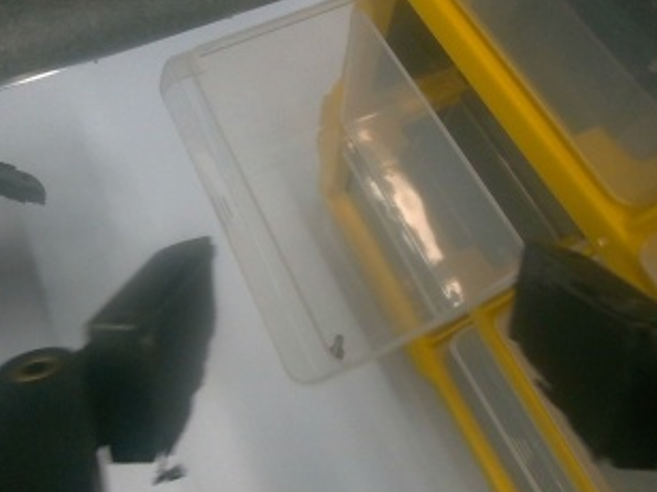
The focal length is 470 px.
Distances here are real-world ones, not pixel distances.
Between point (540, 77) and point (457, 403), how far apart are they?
21.0cm

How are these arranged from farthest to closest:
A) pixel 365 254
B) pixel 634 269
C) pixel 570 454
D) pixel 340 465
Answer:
pixel 365 254 > pixel 340 465 > pixel 570 454 > pixel 634 269

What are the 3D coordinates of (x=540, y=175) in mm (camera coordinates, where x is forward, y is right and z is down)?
(141, 64, -21)

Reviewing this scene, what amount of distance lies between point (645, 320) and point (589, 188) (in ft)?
0.232

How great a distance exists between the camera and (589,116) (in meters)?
0.130

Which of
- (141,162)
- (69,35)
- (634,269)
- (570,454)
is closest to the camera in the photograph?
(634,269)

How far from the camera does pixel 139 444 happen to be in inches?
2.76

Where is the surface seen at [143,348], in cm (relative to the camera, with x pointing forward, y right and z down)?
(6.6, -2.6, 1.5)

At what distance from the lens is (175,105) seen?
15.2 centimetres

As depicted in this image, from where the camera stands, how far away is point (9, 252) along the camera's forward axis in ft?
1.069

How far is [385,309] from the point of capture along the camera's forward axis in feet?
1.071

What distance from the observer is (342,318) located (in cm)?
32.8

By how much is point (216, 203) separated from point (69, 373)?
0.271ft

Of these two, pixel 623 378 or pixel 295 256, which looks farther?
pixel 295 256

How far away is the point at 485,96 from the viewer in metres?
0.148

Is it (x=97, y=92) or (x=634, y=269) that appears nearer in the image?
(x=634, y=269)

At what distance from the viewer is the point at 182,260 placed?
0.086 m

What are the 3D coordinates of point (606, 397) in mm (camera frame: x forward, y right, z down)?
(73, 44, 24)

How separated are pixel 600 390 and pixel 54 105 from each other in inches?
16.62

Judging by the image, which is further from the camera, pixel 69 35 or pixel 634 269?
pixel 69 35

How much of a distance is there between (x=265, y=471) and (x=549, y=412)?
177mm

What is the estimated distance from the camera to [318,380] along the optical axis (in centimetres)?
12.5

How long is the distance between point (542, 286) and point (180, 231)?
295 mm
